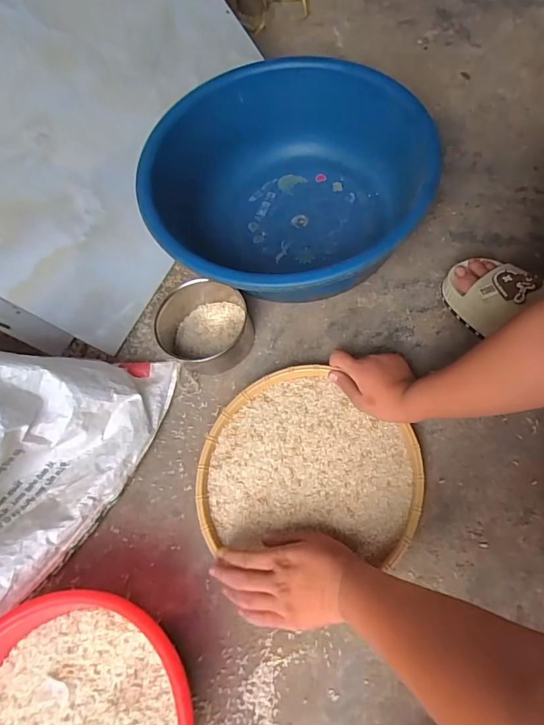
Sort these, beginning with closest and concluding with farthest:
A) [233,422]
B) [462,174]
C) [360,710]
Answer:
[360,710]
[233,422]
[462,174]

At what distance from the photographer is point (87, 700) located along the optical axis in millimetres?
516

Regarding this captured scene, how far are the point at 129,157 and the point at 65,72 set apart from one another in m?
0.118

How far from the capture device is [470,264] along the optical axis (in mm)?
558

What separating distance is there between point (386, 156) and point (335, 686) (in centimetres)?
70.3

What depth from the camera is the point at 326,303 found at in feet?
2.062

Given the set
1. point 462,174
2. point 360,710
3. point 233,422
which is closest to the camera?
point 360,710

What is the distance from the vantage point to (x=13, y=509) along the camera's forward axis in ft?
1.892

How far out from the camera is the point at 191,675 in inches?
20.41

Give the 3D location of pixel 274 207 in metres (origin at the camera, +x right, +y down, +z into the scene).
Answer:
(0.014, -0.271, 0.715)

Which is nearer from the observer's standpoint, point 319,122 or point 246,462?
point 246,462

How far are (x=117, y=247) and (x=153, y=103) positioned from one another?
0.223 metres

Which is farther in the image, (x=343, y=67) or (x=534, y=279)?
(x=343, y=67)

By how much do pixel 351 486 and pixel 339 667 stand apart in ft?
0.584

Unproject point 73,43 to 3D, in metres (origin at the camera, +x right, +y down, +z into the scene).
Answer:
(-0.250, -0.421, 0.564)

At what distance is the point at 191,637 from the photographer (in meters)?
0.533

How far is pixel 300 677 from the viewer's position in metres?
0.493

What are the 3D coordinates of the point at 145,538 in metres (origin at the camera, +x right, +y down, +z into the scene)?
(-0.142, 0.206, 0.583)

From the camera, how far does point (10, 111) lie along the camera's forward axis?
1.758ft

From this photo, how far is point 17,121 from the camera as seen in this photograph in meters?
0.543

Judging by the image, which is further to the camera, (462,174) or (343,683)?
(462,174)

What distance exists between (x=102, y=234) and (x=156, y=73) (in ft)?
0.861

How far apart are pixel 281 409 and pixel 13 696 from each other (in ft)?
1.259
